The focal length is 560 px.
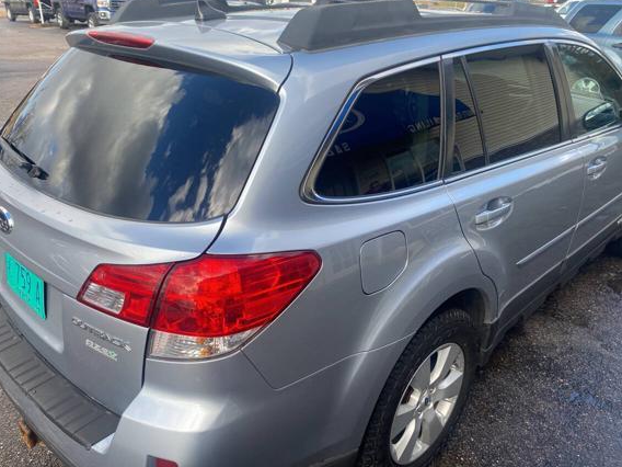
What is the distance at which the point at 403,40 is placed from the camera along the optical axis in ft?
6.57

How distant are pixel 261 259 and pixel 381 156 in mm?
613

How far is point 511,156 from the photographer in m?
2.43

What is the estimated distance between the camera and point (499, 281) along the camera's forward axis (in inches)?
94.5

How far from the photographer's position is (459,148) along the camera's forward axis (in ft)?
7.11

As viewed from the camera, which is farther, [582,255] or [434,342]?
[582,255]

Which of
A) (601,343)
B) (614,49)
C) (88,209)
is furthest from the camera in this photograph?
(614,49)

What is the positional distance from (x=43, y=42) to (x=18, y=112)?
19455 millimetres

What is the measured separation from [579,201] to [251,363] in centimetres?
221

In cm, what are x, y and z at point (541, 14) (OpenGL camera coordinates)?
(118, 112, -287)

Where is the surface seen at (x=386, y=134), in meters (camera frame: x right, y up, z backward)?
(0.25, 0.33, -1.89)

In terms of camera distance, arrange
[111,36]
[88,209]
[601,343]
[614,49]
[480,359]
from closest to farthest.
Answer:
1. [88,209]
2. [111,36]
3. [480,359]
4. [601,343]
5. [614,49]

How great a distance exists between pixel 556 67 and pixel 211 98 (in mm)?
1935

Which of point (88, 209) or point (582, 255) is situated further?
point (582, 255)

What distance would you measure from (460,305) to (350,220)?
2.84 feet

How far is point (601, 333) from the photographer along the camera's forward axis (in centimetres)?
338

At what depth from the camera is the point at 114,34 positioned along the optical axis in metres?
1.97

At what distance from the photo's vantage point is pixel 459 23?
7.49 feet

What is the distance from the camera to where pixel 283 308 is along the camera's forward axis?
151 centimetres

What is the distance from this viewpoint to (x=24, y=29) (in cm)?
2420

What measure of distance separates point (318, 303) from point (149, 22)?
1.34 meters

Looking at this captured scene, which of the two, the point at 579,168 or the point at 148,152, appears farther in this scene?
the point at 579,168

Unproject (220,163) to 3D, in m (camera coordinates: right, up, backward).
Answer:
(-0.25, 0.19, -1.56)
